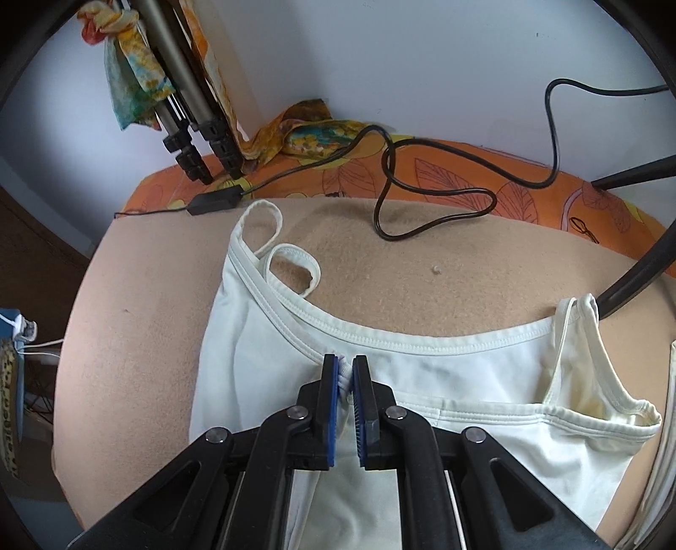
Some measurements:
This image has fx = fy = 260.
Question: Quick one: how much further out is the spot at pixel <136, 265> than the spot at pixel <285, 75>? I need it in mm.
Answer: 57mm

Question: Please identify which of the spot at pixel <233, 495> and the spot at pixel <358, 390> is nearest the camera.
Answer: the spot at pixel <233, 495>

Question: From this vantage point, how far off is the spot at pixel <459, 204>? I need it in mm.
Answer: 170mm

